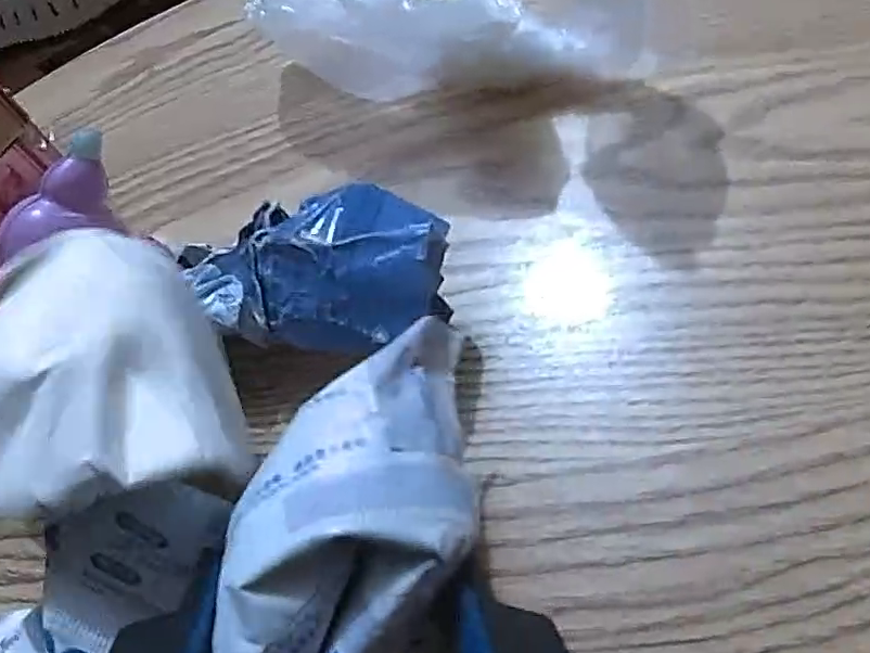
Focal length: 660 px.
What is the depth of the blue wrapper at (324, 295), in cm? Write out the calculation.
Actual span ≈ 3.5 cm
Opposite edges: (303, 199), (338, 354)
Span in the image = sqrt((338 - 303)^2 + (354 - 199)^2) = 159 px
Depth = focal length * actual span / span in the image = 660 * 3.5 / 159 = 14.5 cm
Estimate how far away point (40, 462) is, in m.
0.105
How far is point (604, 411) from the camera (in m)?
0.137
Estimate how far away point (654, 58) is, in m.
0.175
